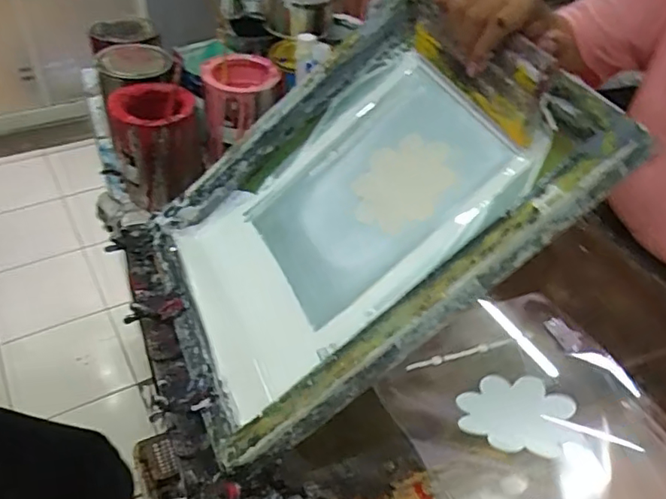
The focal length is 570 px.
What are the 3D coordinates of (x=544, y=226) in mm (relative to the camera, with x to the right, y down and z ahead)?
(172, -19, 462)

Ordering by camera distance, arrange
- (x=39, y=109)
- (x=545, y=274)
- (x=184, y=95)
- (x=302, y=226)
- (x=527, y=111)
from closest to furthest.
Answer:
(x=527, y=111) → (x=302, y=226) → (x=184, y=95) → (x=545, y=274) → (x=39, y=109)

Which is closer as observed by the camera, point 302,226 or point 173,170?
point 302,226

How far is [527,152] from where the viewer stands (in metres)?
0.53

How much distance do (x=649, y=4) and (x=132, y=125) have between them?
72.3cm

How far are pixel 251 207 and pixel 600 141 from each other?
401 millimetres

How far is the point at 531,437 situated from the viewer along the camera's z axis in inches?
20.47

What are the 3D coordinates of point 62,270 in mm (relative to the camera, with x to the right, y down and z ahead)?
(-870, 67, 1834)

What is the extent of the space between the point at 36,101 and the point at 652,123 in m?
2.55

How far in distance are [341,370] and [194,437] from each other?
0.19 metres

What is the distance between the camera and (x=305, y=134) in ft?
2.33

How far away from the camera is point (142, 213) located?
827 millimetres

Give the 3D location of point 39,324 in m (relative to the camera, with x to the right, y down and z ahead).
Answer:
(-0.916, 0.234, 1.778)

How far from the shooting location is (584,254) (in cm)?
90.6

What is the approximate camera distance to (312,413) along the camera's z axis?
49.3 centimetres

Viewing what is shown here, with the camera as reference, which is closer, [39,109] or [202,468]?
[202,468]

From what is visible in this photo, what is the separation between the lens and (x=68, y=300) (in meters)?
1.80

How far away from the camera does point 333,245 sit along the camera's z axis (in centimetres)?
60.8

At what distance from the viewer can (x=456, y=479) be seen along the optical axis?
555 mm

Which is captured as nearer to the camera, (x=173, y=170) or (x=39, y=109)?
(x=173, y=170)

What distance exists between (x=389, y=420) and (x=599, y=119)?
34.5 cm

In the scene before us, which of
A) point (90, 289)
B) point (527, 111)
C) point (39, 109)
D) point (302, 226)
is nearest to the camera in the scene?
point (527, 111)

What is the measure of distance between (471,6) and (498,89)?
7.9cm
